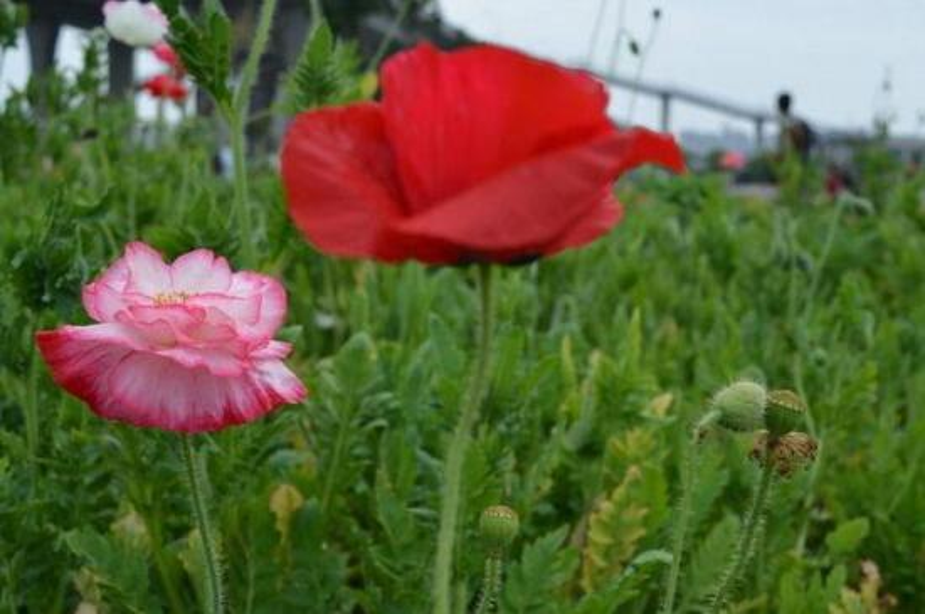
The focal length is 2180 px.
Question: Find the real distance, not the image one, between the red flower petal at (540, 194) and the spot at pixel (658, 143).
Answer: 4.4 cm

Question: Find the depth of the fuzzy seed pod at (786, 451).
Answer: 52.3 cm

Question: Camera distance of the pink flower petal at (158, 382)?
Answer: 50.1 cm

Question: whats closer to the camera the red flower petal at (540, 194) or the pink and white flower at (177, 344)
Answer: the red flower petal

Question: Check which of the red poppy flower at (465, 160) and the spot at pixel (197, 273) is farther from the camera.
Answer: the spot at pixel (197, 273)

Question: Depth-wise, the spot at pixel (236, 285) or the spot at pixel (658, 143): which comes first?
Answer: the spot at pixel (658, 143)

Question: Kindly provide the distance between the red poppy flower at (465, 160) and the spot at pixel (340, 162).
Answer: 2.7 cm

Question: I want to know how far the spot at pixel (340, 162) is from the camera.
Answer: 44.2 cm

